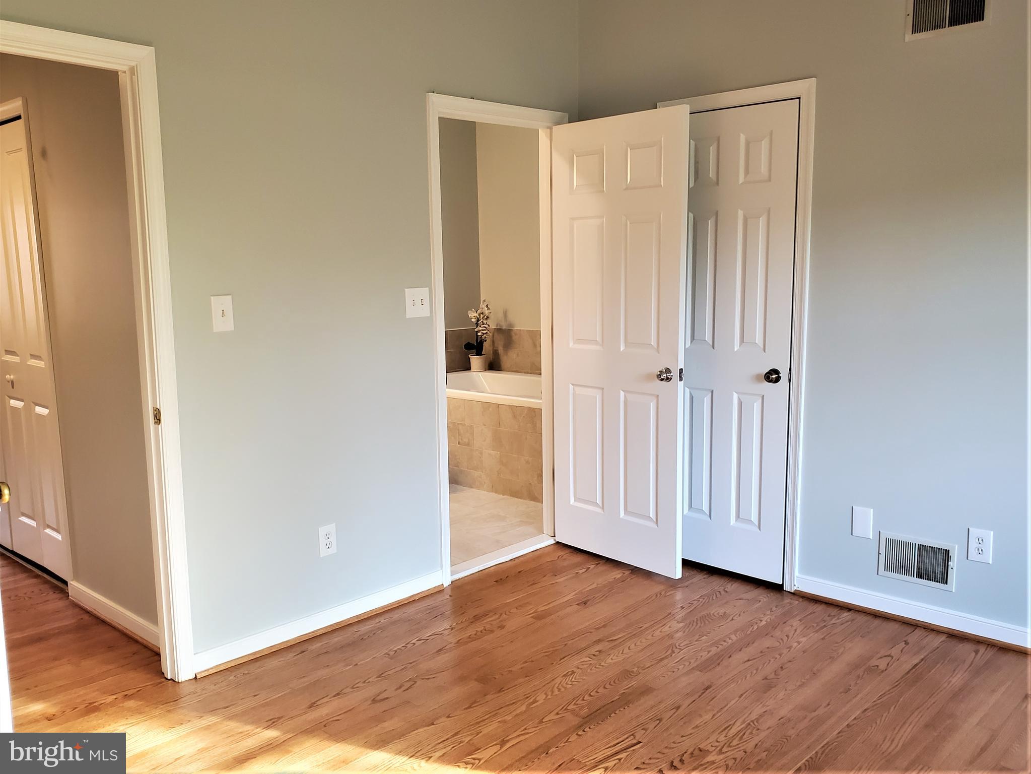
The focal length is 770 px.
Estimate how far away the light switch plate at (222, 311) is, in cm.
263.9
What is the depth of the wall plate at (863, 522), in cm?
307.1
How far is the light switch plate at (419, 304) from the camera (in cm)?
319.2
